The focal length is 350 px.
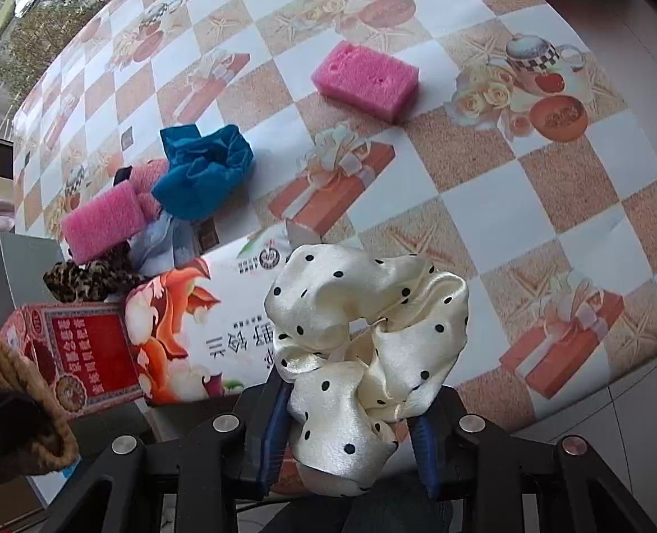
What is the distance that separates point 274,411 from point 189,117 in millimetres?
311

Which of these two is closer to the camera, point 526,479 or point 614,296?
point 526,479

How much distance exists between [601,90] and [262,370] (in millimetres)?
336

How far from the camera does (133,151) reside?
0.324 m

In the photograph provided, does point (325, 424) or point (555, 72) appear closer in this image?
point (325, 424)

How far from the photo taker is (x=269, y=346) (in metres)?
0.194

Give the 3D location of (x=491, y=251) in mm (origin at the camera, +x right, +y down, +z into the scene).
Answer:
(112, -11, 221)

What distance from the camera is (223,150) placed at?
24.8 cm

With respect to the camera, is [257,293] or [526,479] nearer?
[526,479]

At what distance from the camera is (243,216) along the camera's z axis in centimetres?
27.6

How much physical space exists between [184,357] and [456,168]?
0.754 feet

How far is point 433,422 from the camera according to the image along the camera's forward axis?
0.077m

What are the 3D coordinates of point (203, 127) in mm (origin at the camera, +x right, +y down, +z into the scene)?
(-120, -132, 296)

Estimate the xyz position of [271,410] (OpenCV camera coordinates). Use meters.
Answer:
(-0.015, 0.038, 0.085)

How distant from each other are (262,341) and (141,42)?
1.400ft

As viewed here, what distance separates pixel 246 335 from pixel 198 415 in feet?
0.470

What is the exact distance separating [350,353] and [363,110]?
0.692 ft

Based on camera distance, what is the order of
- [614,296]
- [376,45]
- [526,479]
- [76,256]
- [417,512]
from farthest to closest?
[417,512], [376,45], [76,256], [614,296], [526,479]

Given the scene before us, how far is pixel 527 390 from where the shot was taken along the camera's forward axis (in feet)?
0.659

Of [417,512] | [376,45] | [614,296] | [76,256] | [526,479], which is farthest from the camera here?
[417,512]

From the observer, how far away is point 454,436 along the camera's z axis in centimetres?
7.2

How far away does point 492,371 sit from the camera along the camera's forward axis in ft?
0.691

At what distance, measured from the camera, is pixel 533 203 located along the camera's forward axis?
0.699 ft
